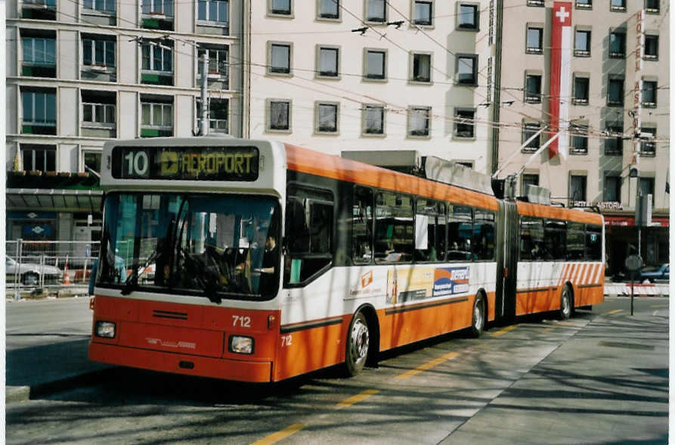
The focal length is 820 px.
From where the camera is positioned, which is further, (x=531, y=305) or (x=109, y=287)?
(x=531, y=305)

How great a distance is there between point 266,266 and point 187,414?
5.11ft

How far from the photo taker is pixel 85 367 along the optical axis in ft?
30.5

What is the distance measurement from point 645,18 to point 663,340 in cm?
2989

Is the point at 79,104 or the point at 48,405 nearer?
the point at 48,405

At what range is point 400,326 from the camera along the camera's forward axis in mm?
11055

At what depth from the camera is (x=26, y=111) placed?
38594 millimetres

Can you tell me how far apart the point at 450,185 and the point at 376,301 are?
3.85 meters

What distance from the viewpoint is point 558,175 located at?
145 feet

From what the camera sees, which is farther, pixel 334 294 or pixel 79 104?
pixel 79 104

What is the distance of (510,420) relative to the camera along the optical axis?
7637 mm

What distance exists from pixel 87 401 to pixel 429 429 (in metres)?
3.41

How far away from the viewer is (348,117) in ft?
135

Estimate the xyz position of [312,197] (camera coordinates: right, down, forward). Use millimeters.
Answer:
(-264, -268, 8633)

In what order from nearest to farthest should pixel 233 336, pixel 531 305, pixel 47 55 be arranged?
pixel 233 336 < pixel 531 305 < pixel 47 55

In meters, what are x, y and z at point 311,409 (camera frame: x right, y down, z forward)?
(-0.25, 1.83, 7.96)

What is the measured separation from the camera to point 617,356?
12.3 metres

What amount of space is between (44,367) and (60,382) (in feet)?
2.98

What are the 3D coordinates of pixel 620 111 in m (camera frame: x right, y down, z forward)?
(14.80, -5.78, 42.56)

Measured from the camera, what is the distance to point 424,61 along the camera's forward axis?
41625 millimetres

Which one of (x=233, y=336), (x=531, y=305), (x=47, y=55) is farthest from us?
(x=47, y=55)

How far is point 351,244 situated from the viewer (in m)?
9.55

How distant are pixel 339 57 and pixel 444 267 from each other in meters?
29.0
